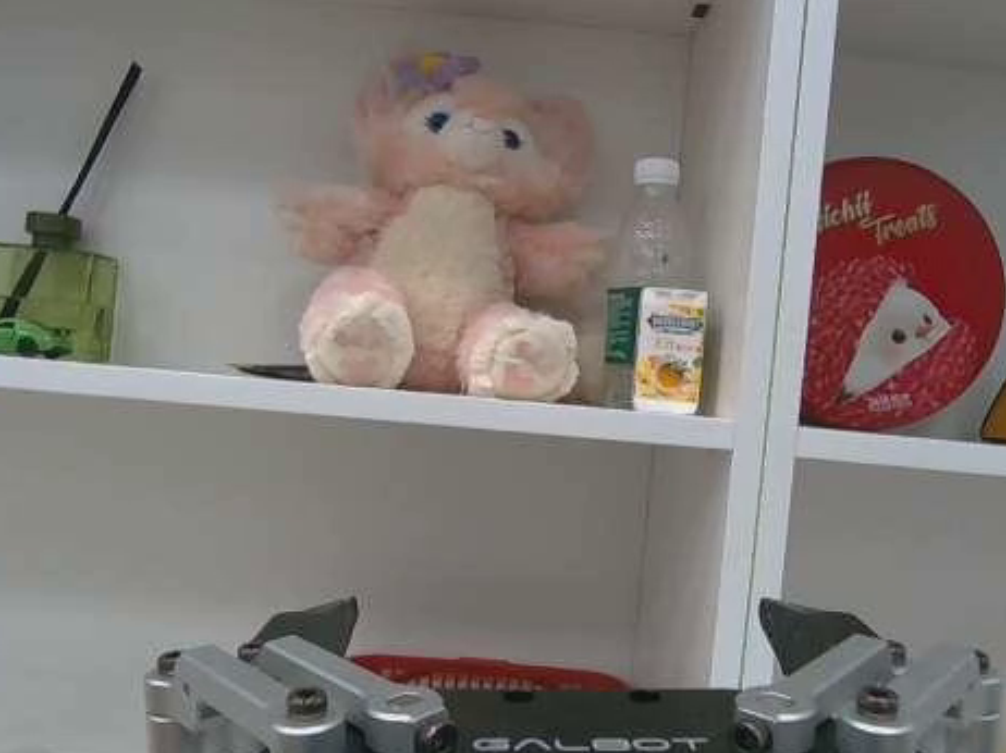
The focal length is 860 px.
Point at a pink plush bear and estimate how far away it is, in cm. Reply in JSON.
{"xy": [454, 238], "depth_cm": 60.8}
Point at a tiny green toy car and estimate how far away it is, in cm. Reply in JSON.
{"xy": [3, 336], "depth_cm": 51.3}
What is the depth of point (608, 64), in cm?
72.3
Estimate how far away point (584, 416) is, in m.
0.496
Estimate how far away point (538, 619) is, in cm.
73.6
